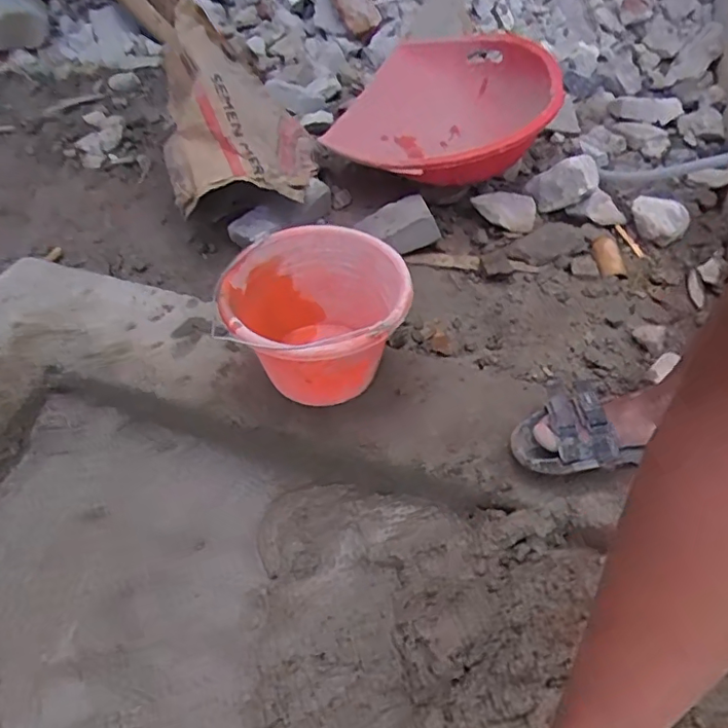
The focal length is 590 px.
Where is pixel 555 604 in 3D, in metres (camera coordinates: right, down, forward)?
(0.217, 0.272, 0.673)

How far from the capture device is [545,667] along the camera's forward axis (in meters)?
0.643

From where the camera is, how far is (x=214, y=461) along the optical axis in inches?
34.39

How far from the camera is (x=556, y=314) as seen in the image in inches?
40.91

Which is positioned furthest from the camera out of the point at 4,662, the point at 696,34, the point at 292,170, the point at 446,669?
the point at 696,34

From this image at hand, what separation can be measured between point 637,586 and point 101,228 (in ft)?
3.661

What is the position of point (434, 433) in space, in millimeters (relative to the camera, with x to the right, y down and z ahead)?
(94, 93, 796)

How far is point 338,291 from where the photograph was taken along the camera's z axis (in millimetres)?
882

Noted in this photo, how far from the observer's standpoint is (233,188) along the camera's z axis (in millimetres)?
1038

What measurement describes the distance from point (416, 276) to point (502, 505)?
0.502m

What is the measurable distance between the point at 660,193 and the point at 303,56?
3.083 ft

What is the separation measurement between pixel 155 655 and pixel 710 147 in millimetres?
1444

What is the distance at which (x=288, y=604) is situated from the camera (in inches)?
29.70

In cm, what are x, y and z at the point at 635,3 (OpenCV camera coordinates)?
(74.4, -98.6, 162.4)

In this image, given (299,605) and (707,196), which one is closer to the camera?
(299,605)

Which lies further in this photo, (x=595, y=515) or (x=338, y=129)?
(x=338, y=129)

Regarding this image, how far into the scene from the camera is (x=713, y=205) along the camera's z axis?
122.7cm

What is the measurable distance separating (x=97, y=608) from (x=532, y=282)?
861mm

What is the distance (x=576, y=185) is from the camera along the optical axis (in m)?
1.142

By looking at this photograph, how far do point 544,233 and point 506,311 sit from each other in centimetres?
21.6

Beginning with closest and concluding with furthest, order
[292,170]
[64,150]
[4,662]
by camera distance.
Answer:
1. [4,662]
2. [292,170]
3. [64,150]

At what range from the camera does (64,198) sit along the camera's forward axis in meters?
1.240

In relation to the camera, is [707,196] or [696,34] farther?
[696,34]
